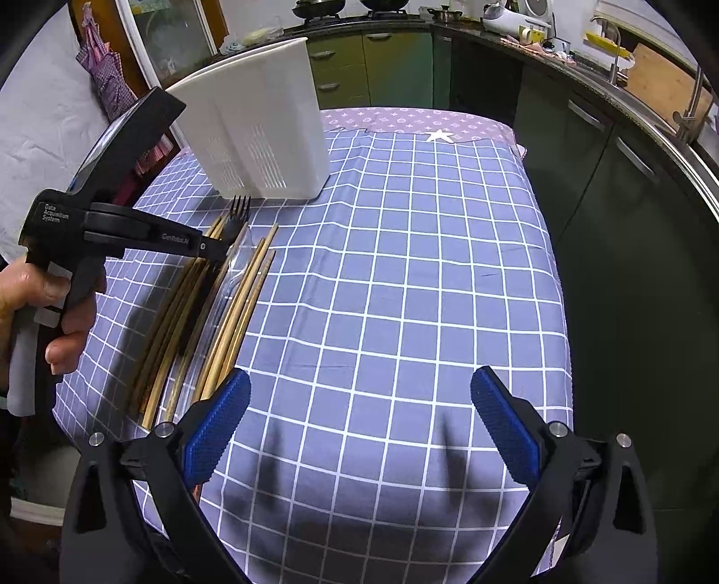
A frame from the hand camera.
The point at (392, 300) — depth in centimetres? Tell me briefly. Answer: Estimated at 20.2 centimeters.
The point at (174, 168) — depth in centimetres? Tell me briefly. Answer: Estimated at 39.0 centimeters.
The point at (444, 169) — depth in centimetres? Tell me briefly. Answer: Estimated at 27.5 centimeters.
The point at (120, 323) — depth in centimetres? Tell me briefly. Answer: Estimated at 22.8 centimeters.
The point at (274, 358) — depth in centimetres? Tell me briefly. Answer: Estimated at 19.0 centimeters.
